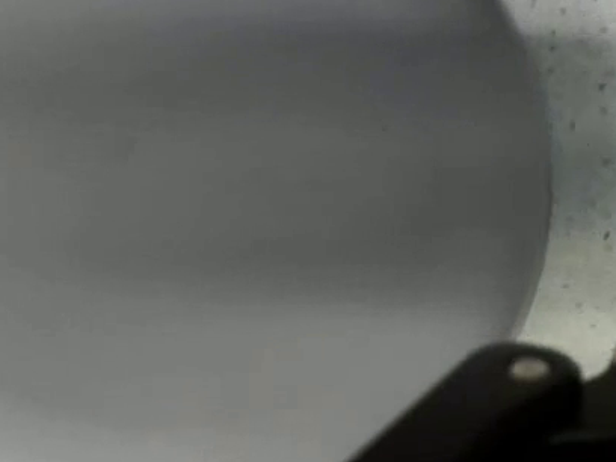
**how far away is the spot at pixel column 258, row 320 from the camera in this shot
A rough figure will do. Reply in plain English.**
Roughly 37 cm.

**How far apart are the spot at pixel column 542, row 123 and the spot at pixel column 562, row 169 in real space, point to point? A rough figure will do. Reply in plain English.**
2 cm

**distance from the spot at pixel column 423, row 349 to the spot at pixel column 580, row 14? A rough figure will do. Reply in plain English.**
I get 12 cm.

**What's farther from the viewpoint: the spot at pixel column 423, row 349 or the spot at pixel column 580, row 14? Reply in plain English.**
That's the spot at pixel column 423, row 349.

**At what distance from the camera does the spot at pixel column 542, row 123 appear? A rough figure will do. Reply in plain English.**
Maybe 32 cm.

